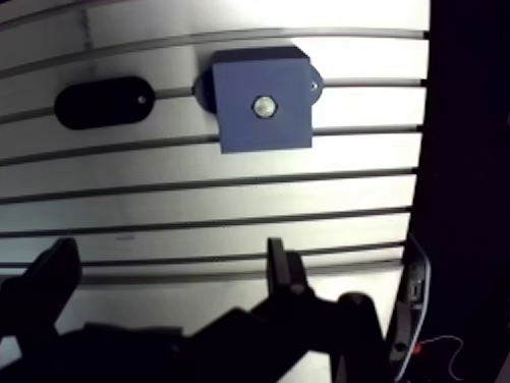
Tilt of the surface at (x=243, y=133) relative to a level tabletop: 1°
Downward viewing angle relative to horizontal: 61°
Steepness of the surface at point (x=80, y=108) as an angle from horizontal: 15°
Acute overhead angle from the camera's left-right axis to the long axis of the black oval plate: 1°
